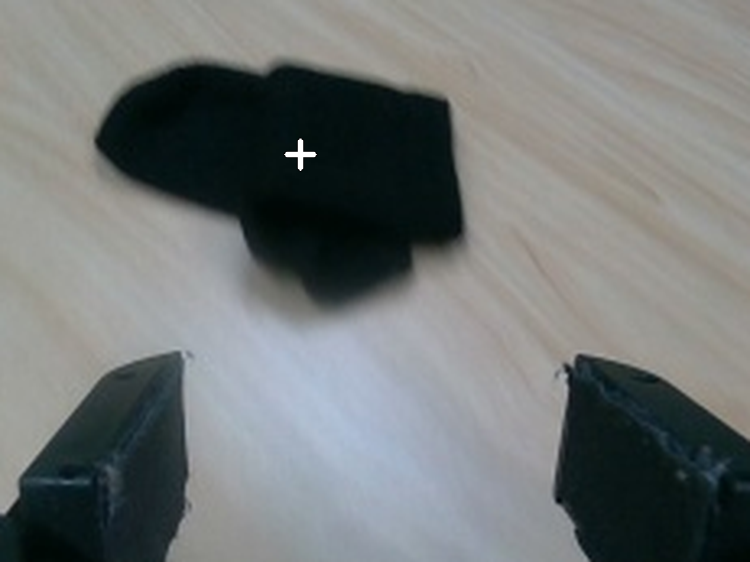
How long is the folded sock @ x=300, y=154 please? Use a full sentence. The actual length of the folded sock @ x=300, y=154 is close to 13.9 centimeters.
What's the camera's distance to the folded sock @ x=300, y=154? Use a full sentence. The image puts the folded sock @ x=300, y=154 at a depth of 23.6 centimeters.
